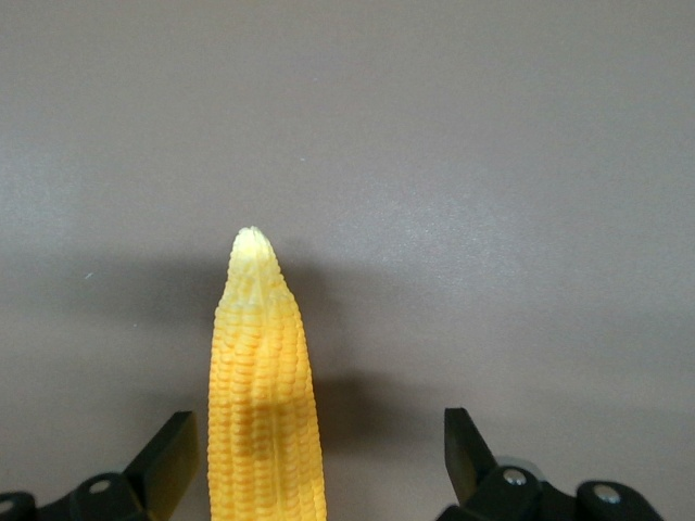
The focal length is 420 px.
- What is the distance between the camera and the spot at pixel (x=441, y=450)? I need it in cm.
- 20.5 centimetres
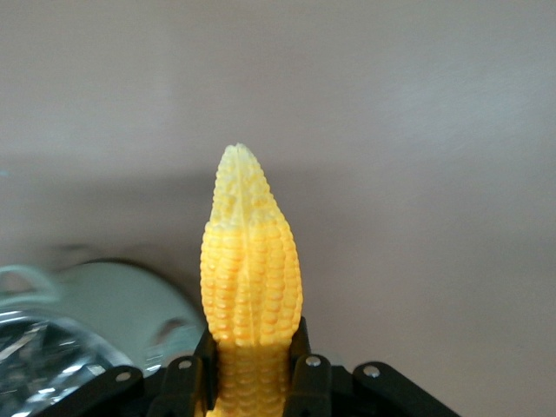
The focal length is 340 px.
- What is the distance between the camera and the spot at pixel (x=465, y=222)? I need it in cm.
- 33.8 centimetres
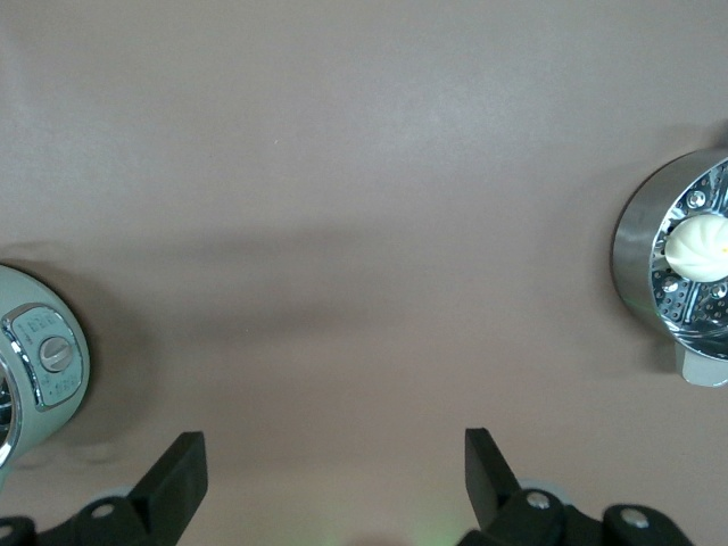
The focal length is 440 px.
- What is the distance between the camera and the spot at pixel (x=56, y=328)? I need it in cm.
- 50.7 centimetres
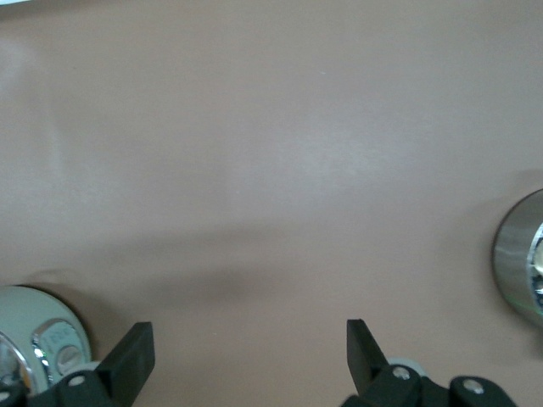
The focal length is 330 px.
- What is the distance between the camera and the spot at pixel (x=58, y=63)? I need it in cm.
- 53.2 centimetres
